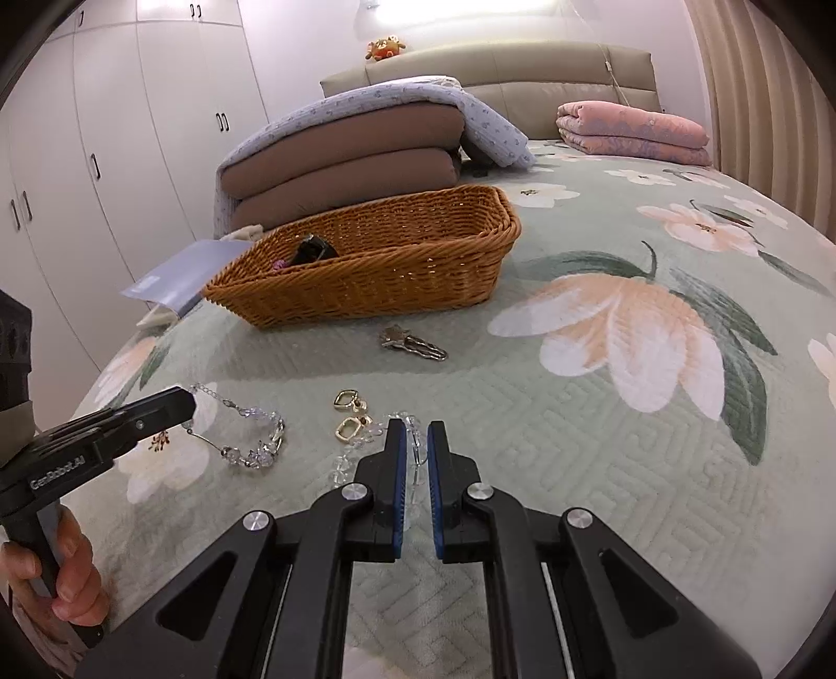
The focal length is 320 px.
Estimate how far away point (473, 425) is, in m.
0.165
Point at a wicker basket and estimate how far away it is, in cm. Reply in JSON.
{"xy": [376, 272], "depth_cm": 21.6}
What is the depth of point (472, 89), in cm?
124.9
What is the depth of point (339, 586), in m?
0.053
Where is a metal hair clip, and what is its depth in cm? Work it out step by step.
Location: (413, 345)
Edges: (379, 333), (445, 351)
Apparent size = sqrt((445 - 379)^2 + (351 - 333)^2) = 68 px
Real size ≈ 5.1 cm
Distance = focal length * real size / apparent size = 320 * 5.1 / 68 = 24.0 cm
